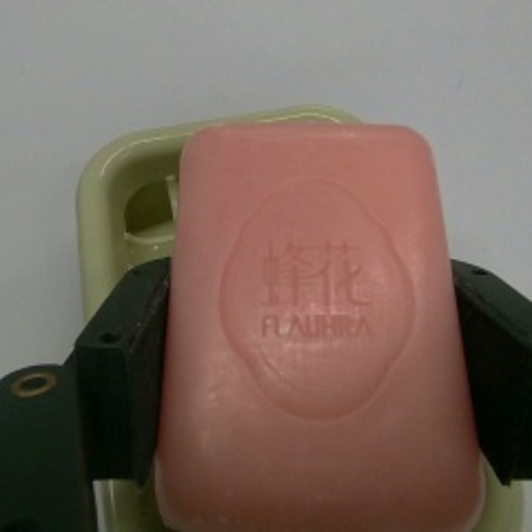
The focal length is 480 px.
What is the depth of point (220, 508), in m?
0.070
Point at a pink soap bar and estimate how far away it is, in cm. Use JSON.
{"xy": [320, 440], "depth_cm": 7.2}
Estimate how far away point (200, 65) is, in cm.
18.7
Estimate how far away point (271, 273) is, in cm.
8.0
